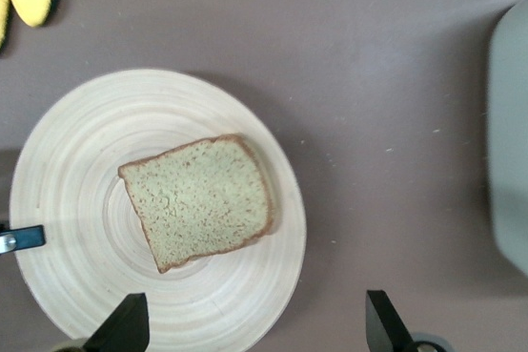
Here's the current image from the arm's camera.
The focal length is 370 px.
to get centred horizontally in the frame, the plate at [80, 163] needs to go right.
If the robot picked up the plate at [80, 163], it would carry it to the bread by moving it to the right in the frame.
